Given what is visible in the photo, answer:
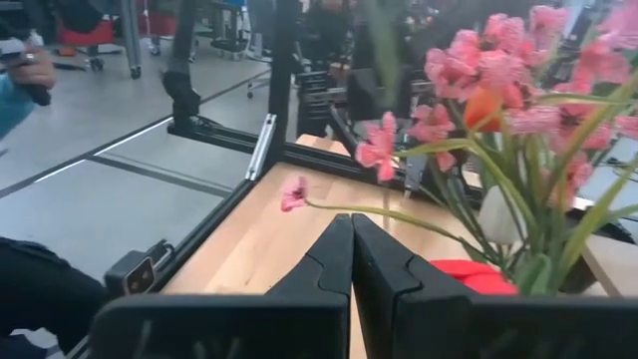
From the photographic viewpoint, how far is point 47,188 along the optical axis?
177.2 centimetres

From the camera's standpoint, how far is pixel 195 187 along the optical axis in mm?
1958

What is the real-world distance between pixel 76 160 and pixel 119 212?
2.269 feet

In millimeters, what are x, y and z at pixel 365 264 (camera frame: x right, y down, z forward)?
(12, 22, 81)

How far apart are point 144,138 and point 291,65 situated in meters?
2.183

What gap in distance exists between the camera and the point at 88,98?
9.515ft

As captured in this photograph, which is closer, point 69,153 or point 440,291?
point 440,291

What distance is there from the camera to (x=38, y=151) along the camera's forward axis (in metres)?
2.071

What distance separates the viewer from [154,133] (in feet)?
8.212

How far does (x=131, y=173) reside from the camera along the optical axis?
2.007 meters

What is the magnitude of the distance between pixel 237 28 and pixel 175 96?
13.912 ft

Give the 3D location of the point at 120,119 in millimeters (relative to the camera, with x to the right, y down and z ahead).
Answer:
(-1610, -480, 2632)

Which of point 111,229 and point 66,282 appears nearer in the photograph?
point 66,282

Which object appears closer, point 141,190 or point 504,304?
point 504,304

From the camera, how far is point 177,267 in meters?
0.434

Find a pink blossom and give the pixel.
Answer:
(294, 192)

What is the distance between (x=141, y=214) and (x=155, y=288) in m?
1.483

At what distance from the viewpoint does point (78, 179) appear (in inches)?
73.96
